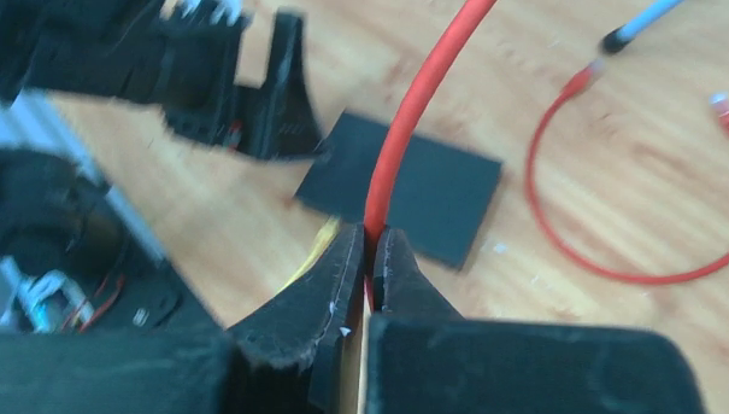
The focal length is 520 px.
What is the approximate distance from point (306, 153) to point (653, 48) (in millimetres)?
345

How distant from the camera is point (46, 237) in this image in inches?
15.57

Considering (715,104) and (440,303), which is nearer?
(440,303)

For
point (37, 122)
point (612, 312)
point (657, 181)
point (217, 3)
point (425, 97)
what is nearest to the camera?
point (425, 97)

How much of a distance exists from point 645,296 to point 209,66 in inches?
14.14

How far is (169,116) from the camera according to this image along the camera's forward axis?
0.363 m

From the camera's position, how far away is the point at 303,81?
0.351 metres

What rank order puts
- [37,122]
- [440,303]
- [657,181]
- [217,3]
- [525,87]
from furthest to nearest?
1. [37,122]
2. [525,87]
3. [657,181]
4. [217,3]
5. [440,303]

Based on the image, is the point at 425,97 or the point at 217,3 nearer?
the point at 425,97

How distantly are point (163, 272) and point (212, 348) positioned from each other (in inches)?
19.28

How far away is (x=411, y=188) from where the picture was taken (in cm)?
44.3

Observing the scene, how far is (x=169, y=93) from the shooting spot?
320mm

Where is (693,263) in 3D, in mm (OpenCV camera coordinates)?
(257, 44, 393)

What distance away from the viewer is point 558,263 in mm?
416

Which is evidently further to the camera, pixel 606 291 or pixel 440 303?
pixel 606 291

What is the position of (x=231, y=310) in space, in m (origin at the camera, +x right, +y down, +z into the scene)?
(-0.116, 0.091, 0.465)

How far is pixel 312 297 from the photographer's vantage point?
3.67 inches

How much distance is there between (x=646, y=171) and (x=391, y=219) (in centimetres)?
22.1

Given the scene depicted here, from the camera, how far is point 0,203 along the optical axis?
0.375m

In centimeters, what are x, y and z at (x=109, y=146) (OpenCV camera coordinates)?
(-27.7, -6.6, 56.9)

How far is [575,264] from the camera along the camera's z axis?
41.3 centimetres

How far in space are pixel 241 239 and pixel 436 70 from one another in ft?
1.290
